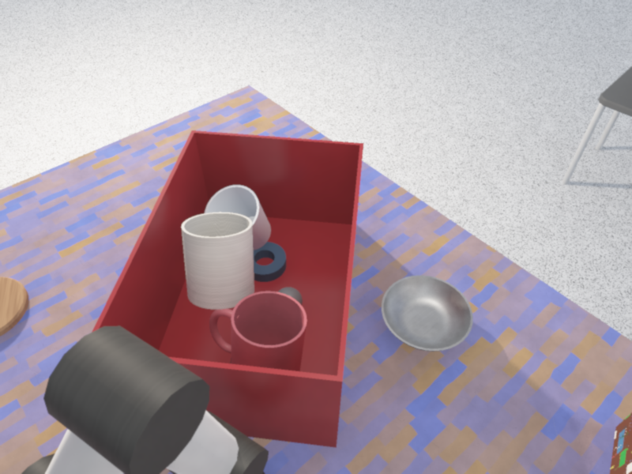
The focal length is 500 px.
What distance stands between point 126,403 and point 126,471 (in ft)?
0.115

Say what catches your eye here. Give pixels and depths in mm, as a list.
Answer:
- mug (265, 329): 645 mm
- bowl (426, 313): 726 mm

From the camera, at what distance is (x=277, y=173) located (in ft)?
2.578

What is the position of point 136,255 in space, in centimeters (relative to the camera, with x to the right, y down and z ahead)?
(-21.2, 2.2, 58.5)

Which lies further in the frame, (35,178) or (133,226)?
(35,178)

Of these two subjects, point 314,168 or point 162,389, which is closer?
point 162,389

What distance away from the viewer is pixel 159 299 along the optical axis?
67.1cm

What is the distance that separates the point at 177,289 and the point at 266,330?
172 millimetres

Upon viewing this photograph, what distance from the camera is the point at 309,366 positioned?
668 mm

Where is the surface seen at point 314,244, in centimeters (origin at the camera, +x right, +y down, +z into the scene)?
(-0.3, 1.2, 81.8)

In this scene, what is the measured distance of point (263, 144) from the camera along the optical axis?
0.747 metres

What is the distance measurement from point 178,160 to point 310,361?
0.334 meters

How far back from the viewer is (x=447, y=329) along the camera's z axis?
70.7 centimetres

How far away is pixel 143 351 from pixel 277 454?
0.370 meters

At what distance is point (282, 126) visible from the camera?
1.053 m

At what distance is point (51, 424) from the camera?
2.019 feet

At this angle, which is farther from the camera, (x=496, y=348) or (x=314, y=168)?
(x=314, y=168)

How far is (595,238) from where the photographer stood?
2124 mm
